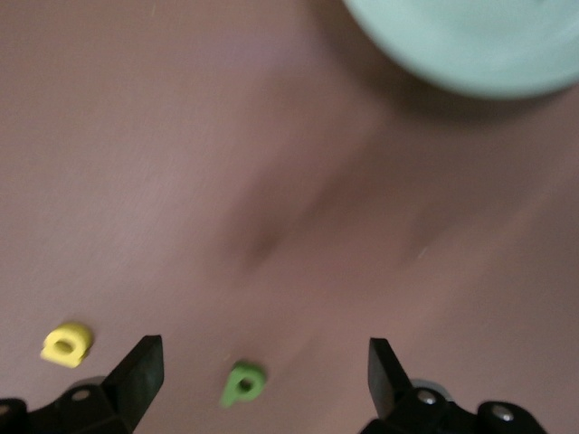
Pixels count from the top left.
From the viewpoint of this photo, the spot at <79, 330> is 225 mm away.
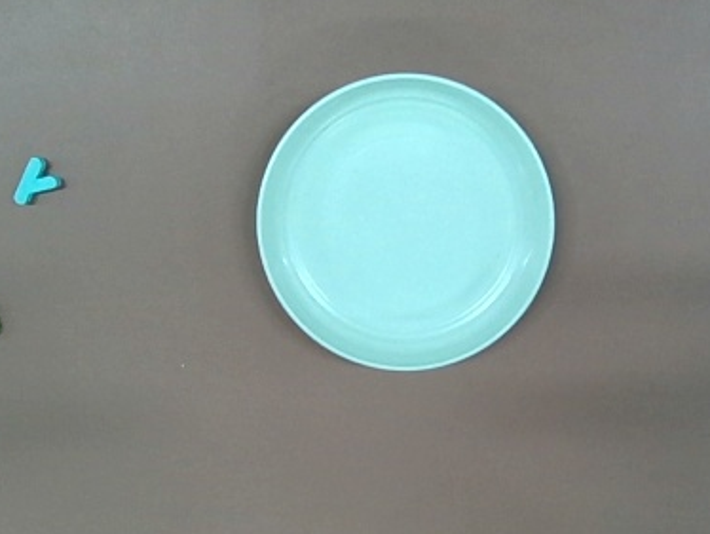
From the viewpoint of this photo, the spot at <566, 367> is 528 mm away.
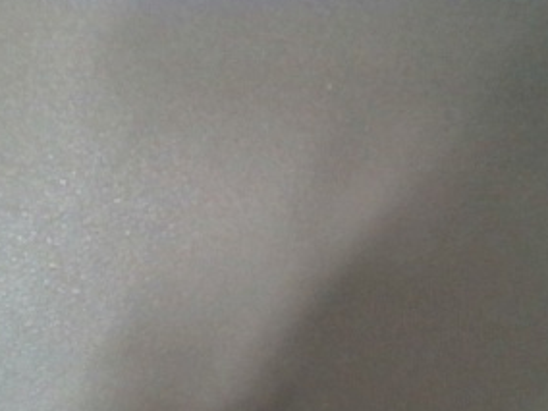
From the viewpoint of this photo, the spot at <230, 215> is 144 mm away.
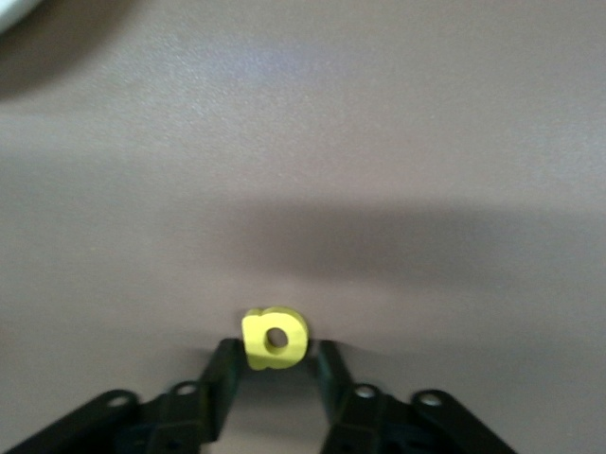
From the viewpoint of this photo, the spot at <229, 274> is 150 mm away.
